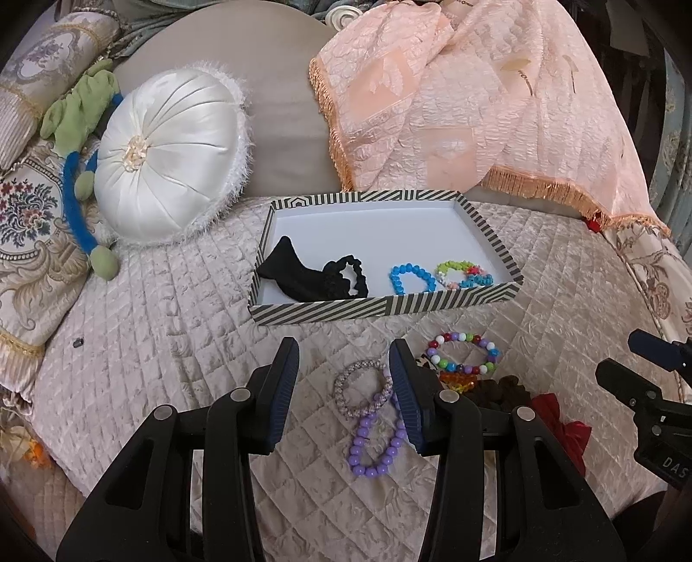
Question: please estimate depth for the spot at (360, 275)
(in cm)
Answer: Depth: 32.3 cm.

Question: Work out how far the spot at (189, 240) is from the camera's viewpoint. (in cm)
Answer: It's about 42.1 cm away.

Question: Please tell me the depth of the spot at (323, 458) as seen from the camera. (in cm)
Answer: About 18.6 cm from the camera.

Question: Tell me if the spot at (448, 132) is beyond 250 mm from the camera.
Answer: yes

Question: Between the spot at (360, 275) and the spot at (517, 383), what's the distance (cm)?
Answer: Close to 21.8 cm.

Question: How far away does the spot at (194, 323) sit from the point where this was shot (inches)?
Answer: Somewhere near 11.6 in.

